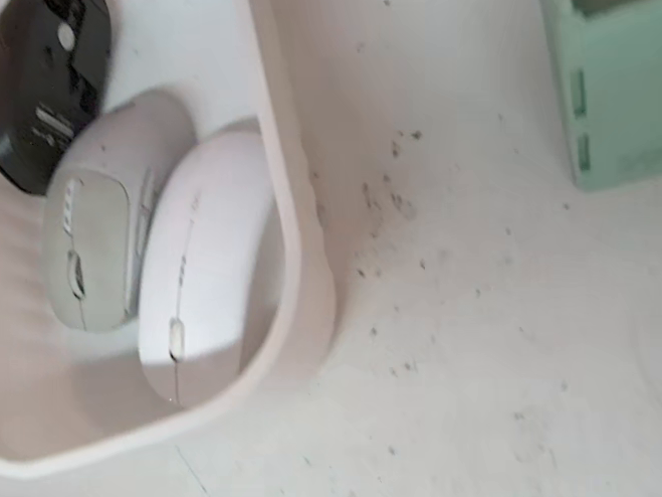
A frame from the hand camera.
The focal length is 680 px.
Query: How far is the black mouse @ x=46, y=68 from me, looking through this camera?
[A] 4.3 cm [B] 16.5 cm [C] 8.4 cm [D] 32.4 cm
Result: D
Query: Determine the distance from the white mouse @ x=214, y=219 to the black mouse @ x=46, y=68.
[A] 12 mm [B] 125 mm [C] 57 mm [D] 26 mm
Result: B
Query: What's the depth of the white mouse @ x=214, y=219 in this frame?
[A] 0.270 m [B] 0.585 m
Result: A
